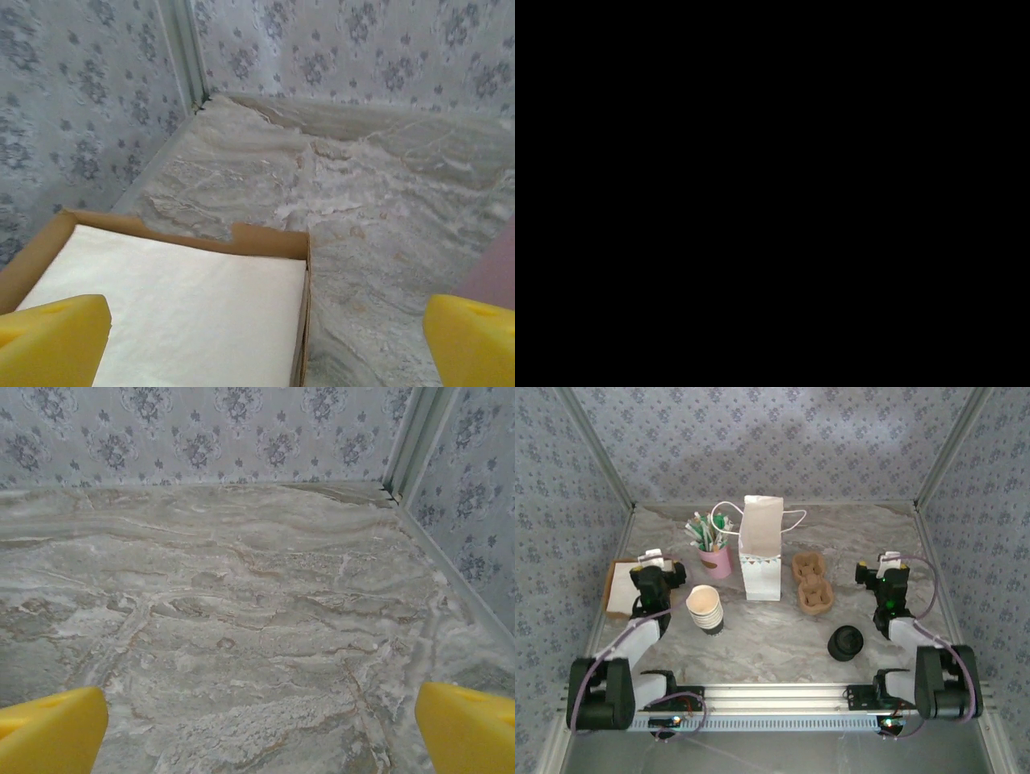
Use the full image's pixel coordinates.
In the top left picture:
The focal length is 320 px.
The distance separating the cardboard tray at (x=270, y=238) from the fingertips is 145 millimetres.
